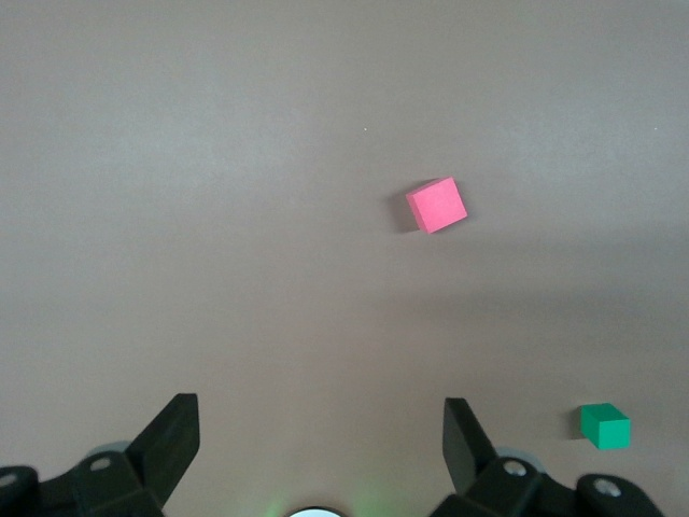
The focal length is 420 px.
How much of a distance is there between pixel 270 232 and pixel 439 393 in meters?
0.38

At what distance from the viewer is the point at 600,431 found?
0.65 meters

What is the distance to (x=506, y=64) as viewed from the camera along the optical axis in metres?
0.60

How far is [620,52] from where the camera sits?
0.60 m

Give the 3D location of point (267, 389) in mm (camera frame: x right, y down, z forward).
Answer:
(-131, 205, 678)

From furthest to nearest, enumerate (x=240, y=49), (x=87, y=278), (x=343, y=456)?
(x=343, y=456), (x=87, y=278), (x=240, y=49)

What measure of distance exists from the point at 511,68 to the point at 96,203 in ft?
2.11

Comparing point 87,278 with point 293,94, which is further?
point 87,278

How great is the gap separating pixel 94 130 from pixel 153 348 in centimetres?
34.0

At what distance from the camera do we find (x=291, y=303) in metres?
0.65

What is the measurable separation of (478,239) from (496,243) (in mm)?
30

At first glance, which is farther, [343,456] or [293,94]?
[343,456]

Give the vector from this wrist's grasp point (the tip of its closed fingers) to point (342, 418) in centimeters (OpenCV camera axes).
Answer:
(0.2, 19.5, 52.5)

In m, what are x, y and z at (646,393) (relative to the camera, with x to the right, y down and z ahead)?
(0.500, 0.219, 0.692)

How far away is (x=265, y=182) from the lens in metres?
0.62

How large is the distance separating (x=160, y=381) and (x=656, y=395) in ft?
2.69

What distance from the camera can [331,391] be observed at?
68.1cm

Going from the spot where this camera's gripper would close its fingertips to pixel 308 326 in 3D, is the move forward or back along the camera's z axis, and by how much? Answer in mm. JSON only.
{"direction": "forward", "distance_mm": 497}

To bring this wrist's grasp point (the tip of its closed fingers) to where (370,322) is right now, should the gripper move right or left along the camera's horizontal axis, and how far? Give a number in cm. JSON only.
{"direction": "right", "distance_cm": 4.7}

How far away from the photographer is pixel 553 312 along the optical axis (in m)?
0.66

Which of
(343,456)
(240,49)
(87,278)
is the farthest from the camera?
(343,456)

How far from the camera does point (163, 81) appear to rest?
0.59m

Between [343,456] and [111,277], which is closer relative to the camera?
[111,277]

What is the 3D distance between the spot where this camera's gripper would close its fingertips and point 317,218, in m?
0.49

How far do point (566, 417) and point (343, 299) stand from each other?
428mm

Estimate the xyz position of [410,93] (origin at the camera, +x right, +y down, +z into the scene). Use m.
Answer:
(0.091, -0.246, 0.602)

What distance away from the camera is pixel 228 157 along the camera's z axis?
61.3cm
